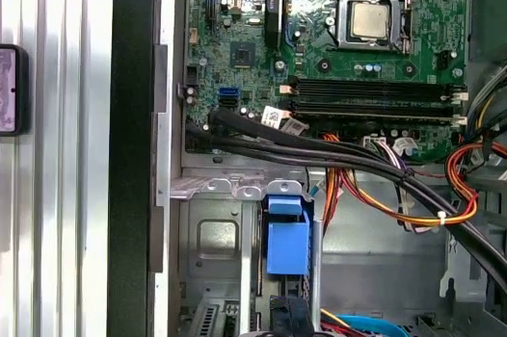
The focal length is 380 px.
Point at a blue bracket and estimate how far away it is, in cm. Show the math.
Position in the image: (288, 237)
Endpoints: (288, 273), (289, 196)
Apparent span = sqrt((289 - 288)^2 + (273 - 196)^2) = 77 px
Physical span: about 3.9 cm
Depth = focal length * physical span / apparent span = 380 * 3.9 / 77 = 19.2 cm
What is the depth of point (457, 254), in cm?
29.6
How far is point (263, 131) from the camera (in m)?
0.261
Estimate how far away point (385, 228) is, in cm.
35.3
